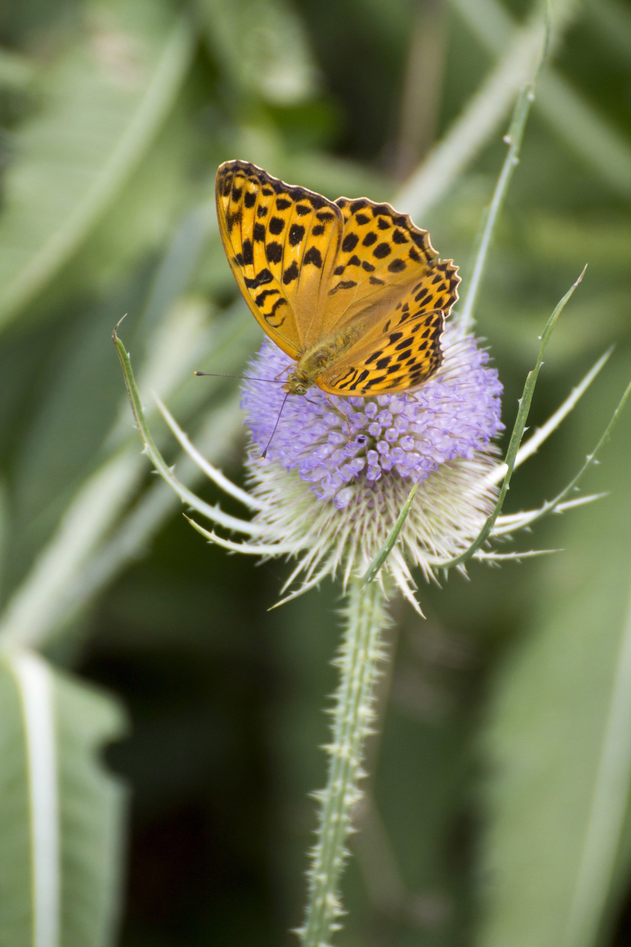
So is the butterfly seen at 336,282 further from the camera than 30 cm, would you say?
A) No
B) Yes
A) No
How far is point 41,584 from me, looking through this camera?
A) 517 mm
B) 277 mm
B) 277 mm
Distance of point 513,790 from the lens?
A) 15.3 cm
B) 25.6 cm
B) 25.6 cm
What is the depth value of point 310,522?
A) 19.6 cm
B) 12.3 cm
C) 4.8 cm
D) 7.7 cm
A) 19.6 cm
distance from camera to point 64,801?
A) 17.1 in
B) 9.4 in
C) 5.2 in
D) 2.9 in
B) 9.4 in
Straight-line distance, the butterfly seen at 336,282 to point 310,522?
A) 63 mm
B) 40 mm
B) 40 mm
